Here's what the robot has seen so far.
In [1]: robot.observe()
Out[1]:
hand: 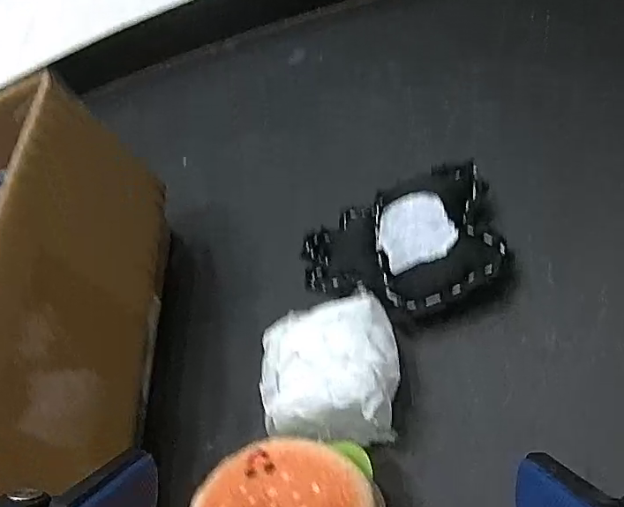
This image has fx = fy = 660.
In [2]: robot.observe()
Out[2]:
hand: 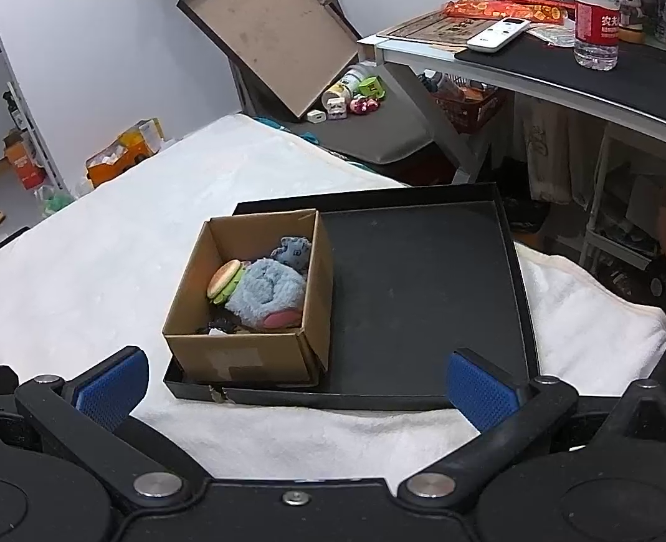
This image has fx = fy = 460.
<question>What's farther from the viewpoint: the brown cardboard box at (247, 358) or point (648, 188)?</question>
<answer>point (648, 188)</answer>
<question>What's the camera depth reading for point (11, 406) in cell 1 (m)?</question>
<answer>0.160</answer>
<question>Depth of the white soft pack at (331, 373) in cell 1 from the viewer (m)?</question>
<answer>0.183</answer>
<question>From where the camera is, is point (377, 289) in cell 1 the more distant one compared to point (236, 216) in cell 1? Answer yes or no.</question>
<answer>No</answer>
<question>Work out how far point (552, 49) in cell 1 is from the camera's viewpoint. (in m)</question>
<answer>0.251</answer>
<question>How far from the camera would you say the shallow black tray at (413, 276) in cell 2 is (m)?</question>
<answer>0.573</answer>
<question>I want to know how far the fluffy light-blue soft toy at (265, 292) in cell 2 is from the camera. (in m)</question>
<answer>0.502</answer>
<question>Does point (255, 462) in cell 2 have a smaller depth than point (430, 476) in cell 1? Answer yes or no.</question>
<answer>No</answer>
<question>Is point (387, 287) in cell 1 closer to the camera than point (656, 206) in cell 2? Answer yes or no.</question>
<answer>Yes</answer>
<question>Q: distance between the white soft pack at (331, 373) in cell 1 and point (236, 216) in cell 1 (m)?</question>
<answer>0.105</answer>
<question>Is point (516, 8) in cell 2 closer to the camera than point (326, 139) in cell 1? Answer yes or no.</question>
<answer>No</answer>
